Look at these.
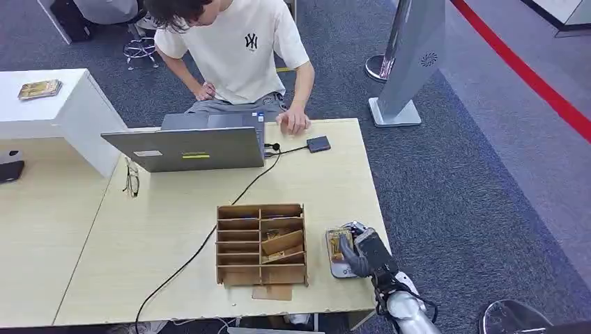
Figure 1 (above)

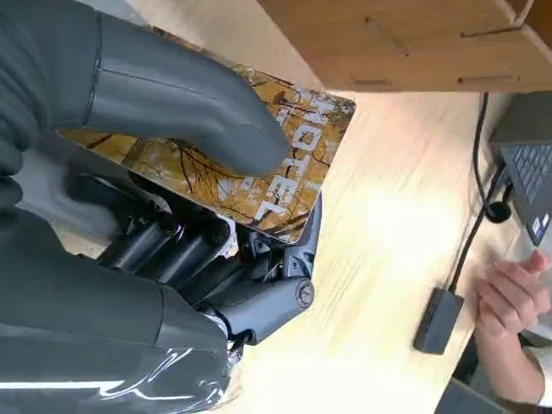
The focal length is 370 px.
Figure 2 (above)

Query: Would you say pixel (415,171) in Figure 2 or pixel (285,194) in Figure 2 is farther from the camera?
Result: pixel (415,171) in Figure 2
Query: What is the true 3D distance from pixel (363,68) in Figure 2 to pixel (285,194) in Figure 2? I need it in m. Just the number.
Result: 0.128
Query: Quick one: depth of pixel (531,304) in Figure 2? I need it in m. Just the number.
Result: 0.453
